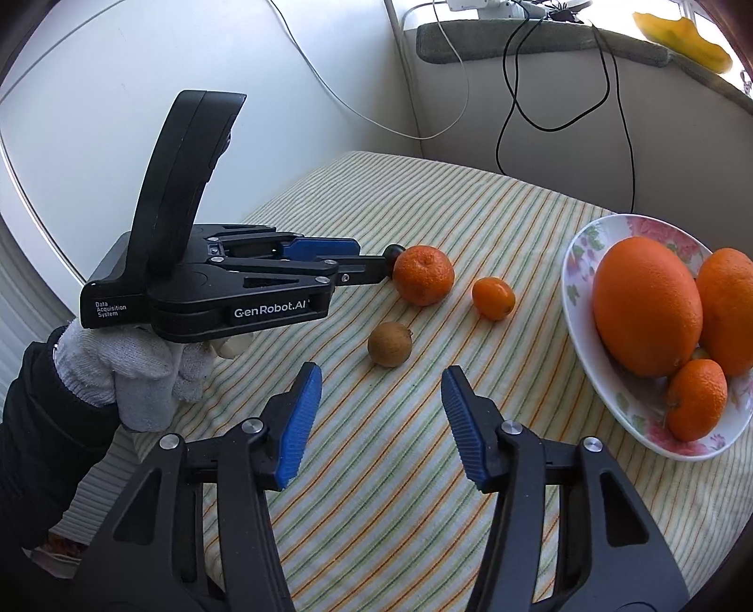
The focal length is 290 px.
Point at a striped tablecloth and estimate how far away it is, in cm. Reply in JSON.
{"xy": [400, 494], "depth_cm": 11.5}
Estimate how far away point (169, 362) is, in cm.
12.3
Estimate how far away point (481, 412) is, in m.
0.084
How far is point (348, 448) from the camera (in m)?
0.137
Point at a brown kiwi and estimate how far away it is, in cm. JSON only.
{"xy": [390, 344], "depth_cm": 15.5}
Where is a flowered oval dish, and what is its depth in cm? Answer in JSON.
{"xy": [576, 263], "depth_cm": 14.3}
